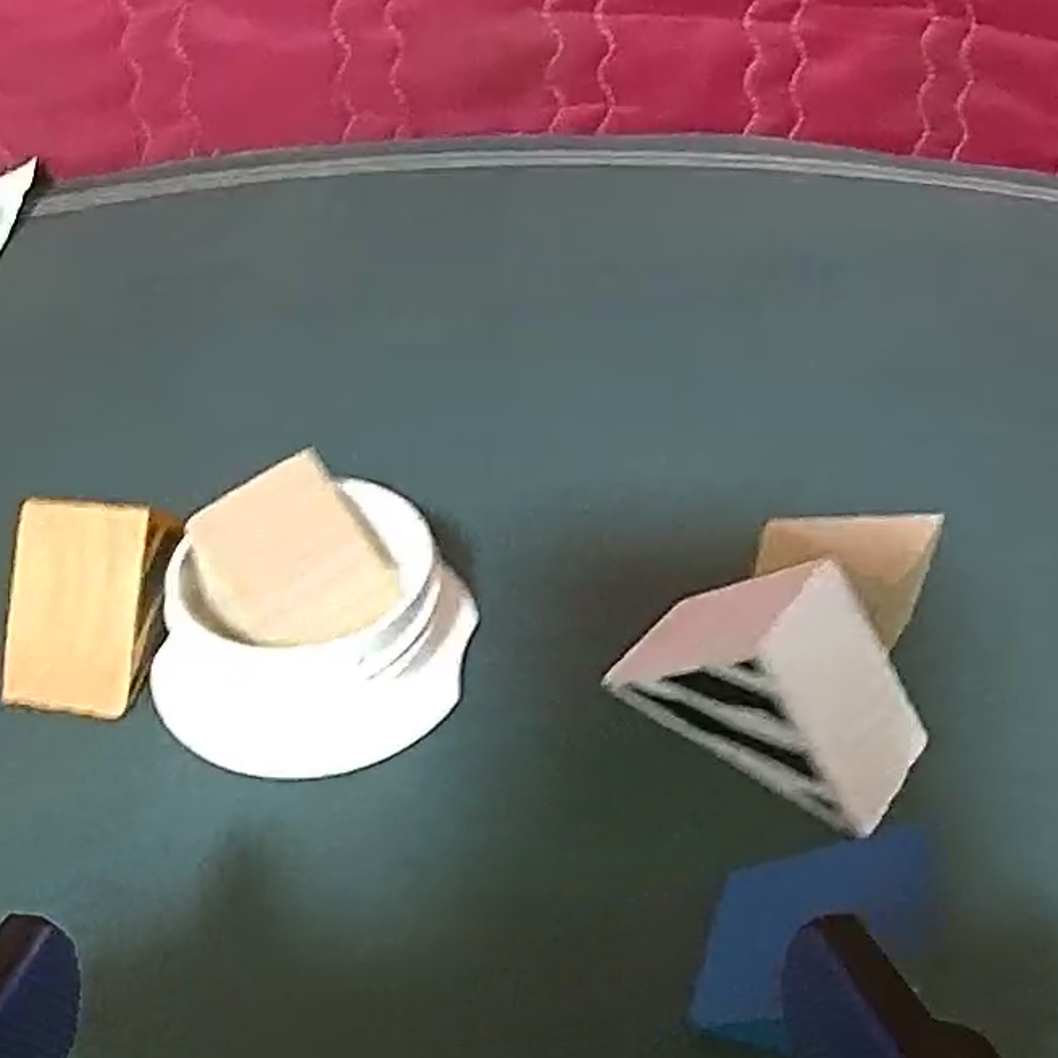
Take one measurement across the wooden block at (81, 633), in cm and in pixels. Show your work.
Actual size ≈ 4.2 cm
Edges: (70, 711), (100, 504)
Size in pixels = sqrt((100 - 70)^2 + (711 - 504)^2) = 209 px
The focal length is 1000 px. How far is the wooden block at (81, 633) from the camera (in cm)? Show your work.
Distance = focal length * actual size / size in pixels = 1000 * 4.2 / 209 = 20.1 cm
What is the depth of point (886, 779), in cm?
16.6
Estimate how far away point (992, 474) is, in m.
0.234
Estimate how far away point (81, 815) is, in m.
0.173
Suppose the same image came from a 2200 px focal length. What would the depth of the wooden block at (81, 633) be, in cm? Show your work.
Distance = focal length * actual size / size in pixels = 2200 * 4.2 / 209 = 44.2 cm
